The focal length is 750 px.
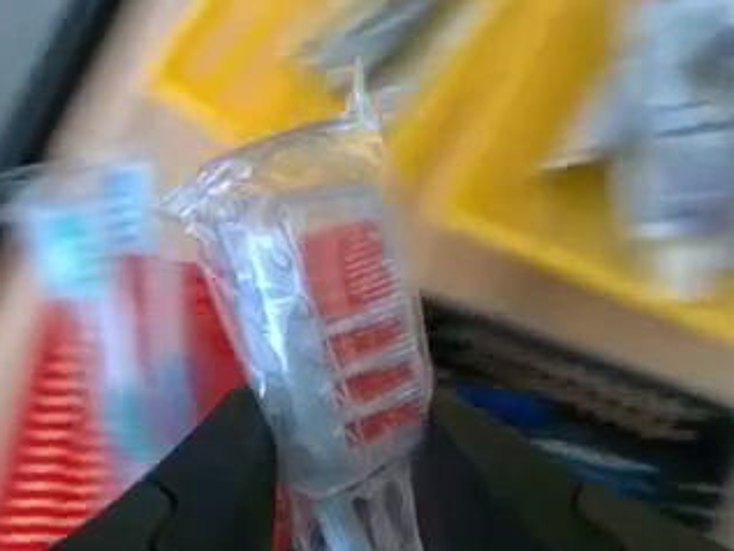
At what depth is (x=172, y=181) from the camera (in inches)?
13.98

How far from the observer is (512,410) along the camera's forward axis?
0.831 ft

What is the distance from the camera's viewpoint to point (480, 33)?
0.26m

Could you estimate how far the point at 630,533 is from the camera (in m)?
0.07

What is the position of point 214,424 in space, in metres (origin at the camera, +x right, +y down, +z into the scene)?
(-0.019, 0.018, 0.089)

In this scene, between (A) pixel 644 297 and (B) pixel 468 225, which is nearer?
(A) pixel 644 297

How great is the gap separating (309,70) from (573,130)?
0.12m

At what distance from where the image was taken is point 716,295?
26.2 cm

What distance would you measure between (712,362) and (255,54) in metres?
0.22

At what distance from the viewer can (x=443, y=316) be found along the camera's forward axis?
0.24 metres

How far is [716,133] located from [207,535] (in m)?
0.24

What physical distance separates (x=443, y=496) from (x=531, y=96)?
0.21m

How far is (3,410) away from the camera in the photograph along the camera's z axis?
0.35m

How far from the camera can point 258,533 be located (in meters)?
0.08

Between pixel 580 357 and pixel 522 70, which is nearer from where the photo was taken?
pixel 580 357

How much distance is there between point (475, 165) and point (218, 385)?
0.411 ft

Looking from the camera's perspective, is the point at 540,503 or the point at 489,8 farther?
the point at 489,8

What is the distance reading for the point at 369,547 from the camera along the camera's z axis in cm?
9.8

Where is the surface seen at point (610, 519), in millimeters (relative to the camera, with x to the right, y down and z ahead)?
(21, 21, 68)

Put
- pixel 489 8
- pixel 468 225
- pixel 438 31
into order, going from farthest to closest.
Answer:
1. pixel 438 31
2. pixel 489 8
3. pixel 468 225

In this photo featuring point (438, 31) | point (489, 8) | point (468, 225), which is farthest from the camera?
point (438, 31)

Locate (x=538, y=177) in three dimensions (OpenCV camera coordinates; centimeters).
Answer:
(6.3, -3.6, 28.9)

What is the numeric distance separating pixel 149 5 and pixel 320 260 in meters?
0.35
